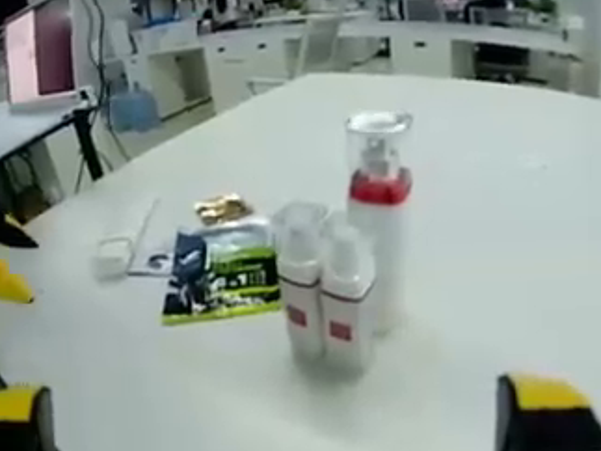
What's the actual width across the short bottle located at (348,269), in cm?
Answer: about 3.2 centimeters
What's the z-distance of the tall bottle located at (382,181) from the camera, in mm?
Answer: about 233 millimeters
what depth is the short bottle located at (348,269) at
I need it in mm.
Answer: about 217 millimeters
